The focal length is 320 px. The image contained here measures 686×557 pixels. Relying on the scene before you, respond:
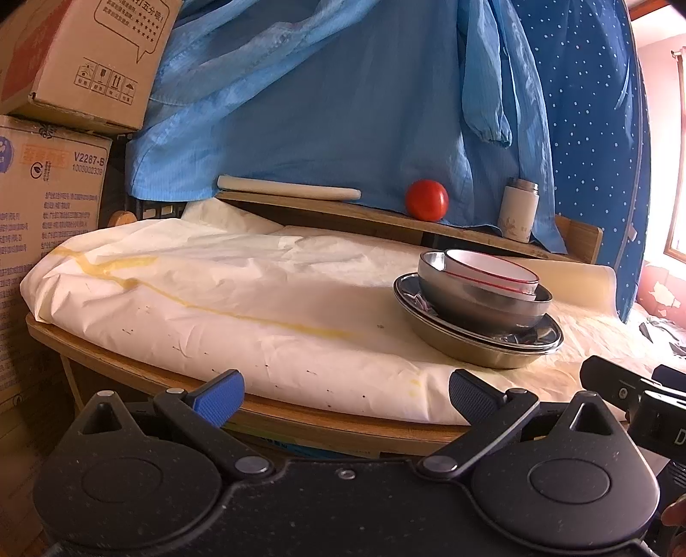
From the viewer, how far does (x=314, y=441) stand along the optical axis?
0.159 metres

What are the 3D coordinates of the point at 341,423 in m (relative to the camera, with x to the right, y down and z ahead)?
(-0.003, 0.068, 0.160)

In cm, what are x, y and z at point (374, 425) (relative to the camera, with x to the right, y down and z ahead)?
(1.6, 7.0, 16.3)

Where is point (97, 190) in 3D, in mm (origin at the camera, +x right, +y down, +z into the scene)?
(-289, -122, 274)

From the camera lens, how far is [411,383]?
17.6 cm

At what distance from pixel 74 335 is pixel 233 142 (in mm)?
401

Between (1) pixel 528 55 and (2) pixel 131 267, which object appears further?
(1) pixel 528 55

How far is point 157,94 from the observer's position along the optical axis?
27.2 cm

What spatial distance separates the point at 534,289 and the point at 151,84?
451 millimetres

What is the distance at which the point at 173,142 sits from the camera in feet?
1.111

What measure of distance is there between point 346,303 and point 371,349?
0.078 metres

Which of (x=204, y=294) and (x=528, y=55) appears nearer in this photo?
(x=204, y=294)

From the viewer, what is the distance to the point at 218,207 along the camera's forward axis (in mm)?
475

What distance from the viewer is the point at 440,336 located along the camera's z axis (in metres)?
0.225

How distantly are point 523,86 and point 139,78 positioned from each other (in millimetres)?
592

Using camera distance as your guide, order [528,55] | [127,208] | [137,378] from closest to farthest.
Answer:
[137,378] < [127,208] < [528,55]

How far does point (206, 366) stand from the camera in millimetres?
159

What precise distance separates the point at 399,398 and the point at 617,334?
393mm

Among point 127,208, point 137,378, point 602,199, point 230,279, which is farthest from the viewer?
point 602,199

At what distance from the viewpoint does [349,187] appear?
0.534 metres

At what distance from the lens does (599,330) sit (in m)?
0.335

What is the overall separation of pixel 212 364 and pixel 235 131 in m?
0.426

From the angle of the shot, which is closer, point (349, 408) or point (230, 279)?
point (349, 408)
